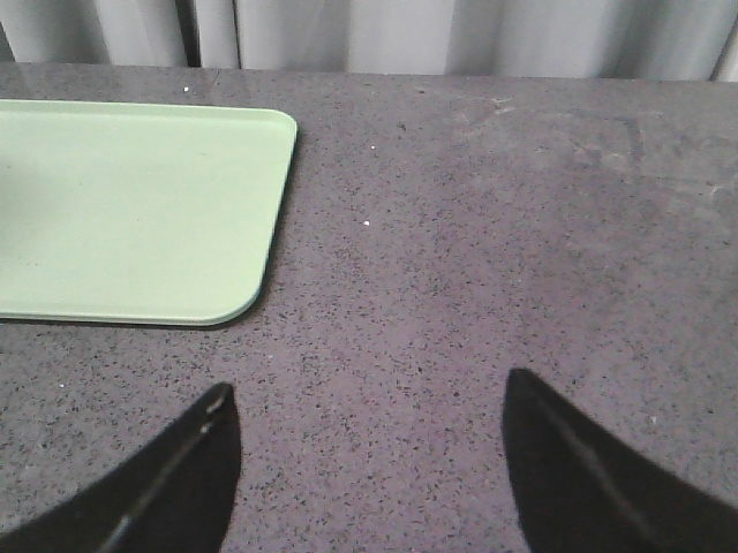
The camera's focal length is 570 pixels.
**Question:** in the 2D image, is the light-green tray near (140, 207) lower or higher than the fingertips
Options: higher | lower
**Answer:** higher

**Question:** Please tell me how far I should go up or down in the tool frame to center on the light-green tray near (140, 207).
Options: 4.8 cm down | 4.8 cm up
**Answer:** 4.8 cm down

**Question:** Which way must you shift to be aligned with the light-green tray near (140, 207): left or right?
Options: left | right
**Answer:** left

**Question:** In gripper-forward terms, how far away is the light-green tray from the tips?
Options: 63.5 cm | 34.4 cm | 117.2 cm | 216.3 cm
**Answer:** 34.4 cm

